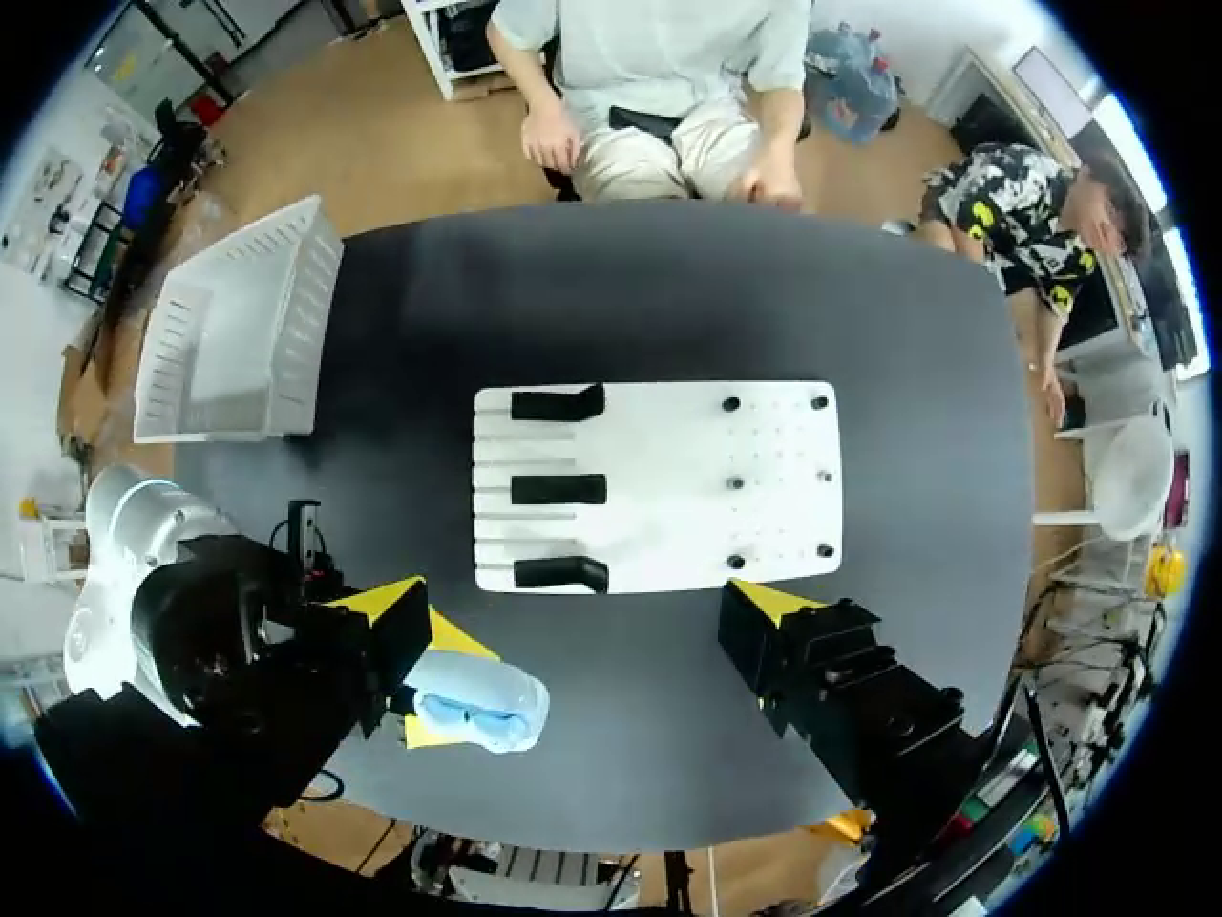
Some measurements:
- distance camera to the white board: 29 centimeters
- the white board real width: 16 centimeters
